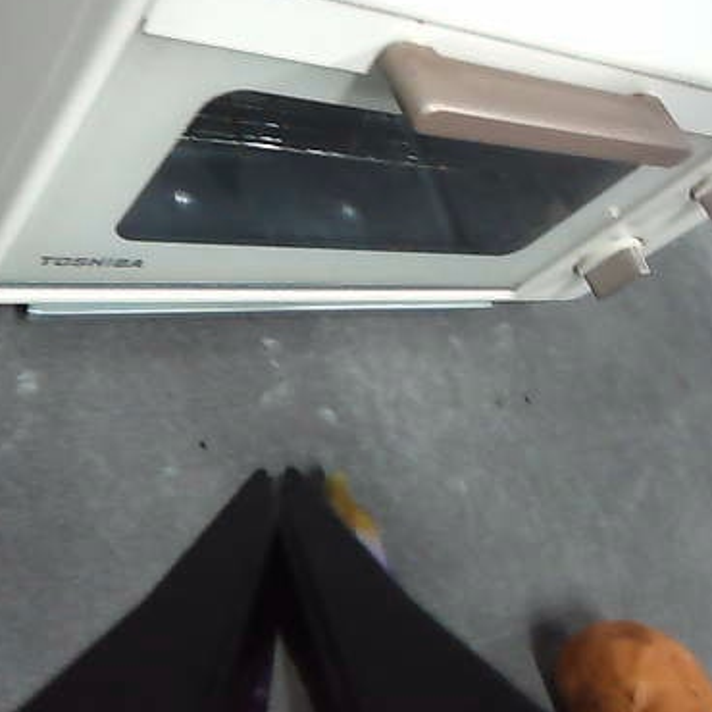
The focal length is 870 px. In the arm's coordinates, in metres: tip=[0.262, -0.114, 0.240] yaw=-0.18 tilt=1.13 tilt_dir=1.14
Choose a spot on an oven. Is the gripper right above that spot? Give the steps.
Oven: pixel (360, 72)
Spot straight below the gripper: below the image
Offset right in the image ≈ 0.044 m
Offset up in the image ≈ 0.164 m
Image right, in the arm's axes = (cos(yaw), sin(yaw)) = (cos(-0.18), sin(-0.18)) = (0.984, -0.179)
Image up, in the arm's axes = (-sin(yaw), cos(yaw)) = (0.179, 0.984)
Move = offset right × image right + offset up × image up = 0.044 × (0.984, -0.179) + 0.164 × (0.179, 0.984) = (0.073, 0.153) m
Goal = tip + move = (0.262, -0.114) + (0.073, 0.153) = (0.335, 0.039) m
Distance to move = √(0.073² + 0.153²) = 0.170 m
Lined up (within 0.02 m)? 0.170 ≥ 0.02, so no
